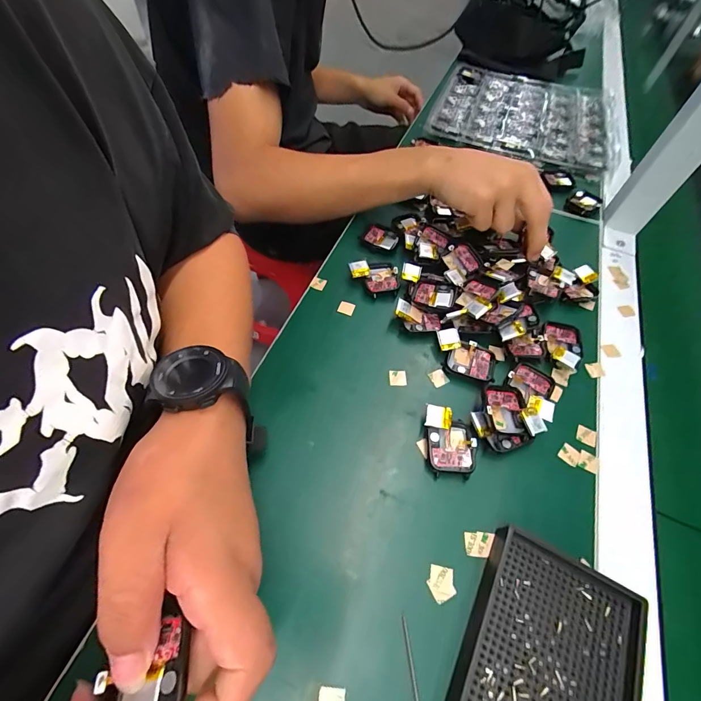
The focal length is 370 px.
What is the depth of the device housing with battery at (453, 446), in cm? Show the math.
Edges: (436, 405), (436, 477)
True size ≈ 5.9 cm
Size in the image = 477 - 405 = 72 px
Depth = focal length · true size / size in the image = 370 · 5.9 / 72 = 30.3 cm
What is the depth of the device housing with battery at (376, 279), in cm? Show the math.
Edges: (351, 277), (398, 277)
True size ≈ 5.0 cm
Size in the image = 398 - 351 = 47 px
Depth = focal length · true size / size in the image = 370 · 5.0 / 47 = 39.4 cm
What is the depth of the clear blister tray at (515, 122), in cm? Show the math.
Edges: (430, 111), (606, 149)
True size ≈ 29.5 cm
Size in the image = √((606 - 430)² + (149 - 111)²) = 180 px
Depth = focal length · true size / size in the image = 370 · 29.5 / 180 = 60.6 cm
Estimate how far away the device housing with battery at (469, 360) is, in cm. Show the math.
Edges: (445, 354), (494, 368)
True size ≈ 4.8 cm
Size in the image = √((494 - 445)² + (368 - 354)²) = 51 px
Depth = focal length · true size / size in the image = 370 · 4.8 / 51 = 34.8 cm
